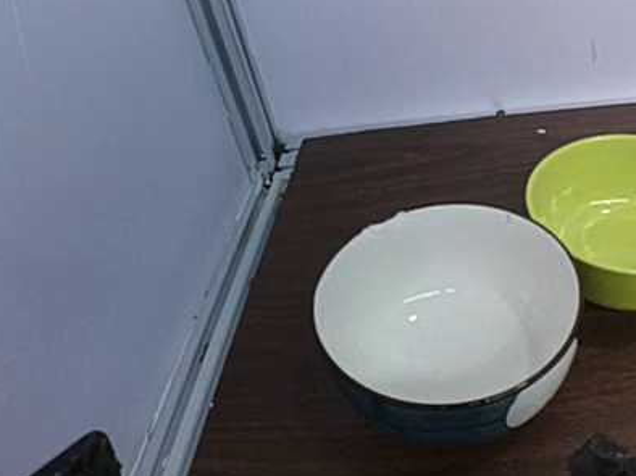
Poking the green bowl at (633, 215) so it moves toward the image's vertical centre line: right or left side?
A. left
B. right
B
If the camera wanted to lean toward the white bowl at (447, 312), which way would it lean, left or right?
A. left
B. right
B
